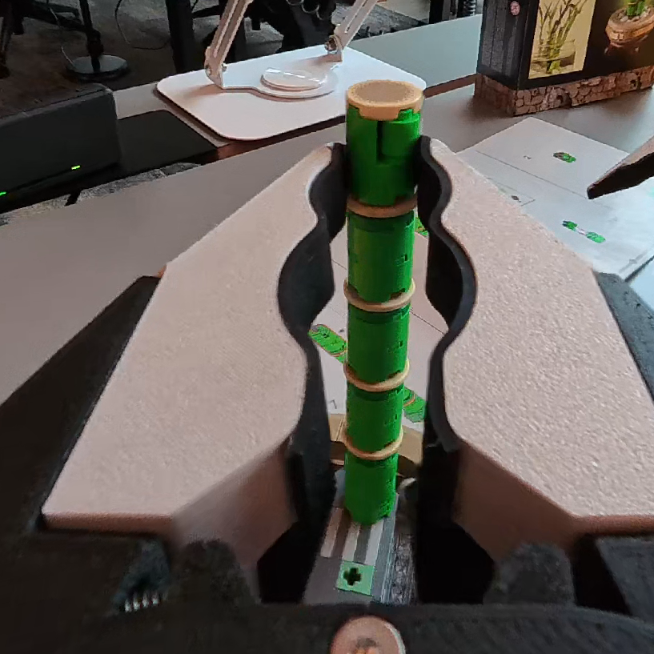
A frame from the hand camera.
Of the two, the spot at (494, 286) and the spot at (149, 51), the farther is the spot at (149, 51).
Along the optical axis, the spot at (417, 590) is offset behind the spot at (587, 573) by 0.134 meters.
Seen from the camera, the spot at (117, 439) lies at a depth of 0.078 meters.
